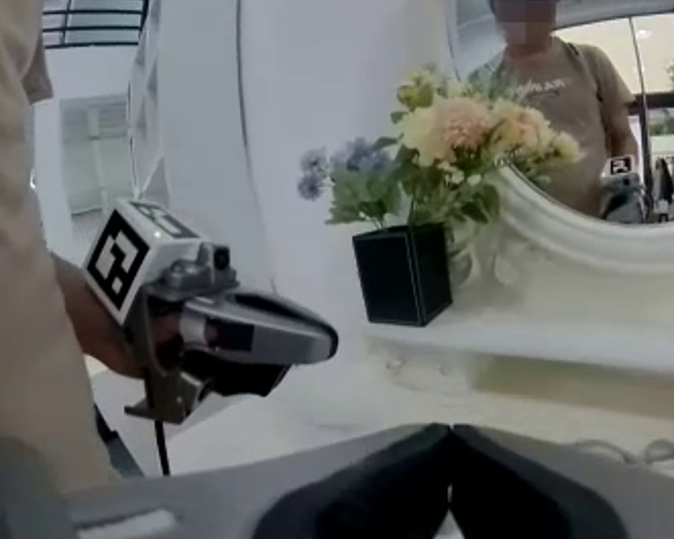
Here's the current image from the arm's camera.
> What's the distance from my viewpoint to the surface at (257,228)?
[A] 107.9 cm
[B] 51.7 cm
A
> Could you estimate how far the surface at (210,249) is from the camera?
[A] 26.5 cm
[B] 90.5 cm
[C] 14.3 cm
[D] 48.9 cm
A
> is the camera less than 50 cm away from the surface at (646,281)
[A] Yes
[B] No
A
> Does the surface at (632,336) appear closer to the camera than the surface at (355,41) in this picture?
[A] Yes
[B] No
A
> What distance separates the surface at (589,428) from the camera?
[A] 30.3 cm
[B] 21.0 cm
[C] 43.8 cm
B
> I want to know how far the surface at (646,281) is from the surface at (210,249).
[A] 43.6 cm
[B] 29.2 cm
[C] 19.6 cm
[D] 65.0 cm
A
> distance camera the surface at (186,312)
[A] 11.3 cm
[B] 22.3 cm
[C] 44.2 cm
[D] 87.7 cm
B
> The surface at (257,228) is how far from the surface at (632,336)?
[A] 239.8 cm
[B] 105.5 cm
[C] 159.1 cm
B
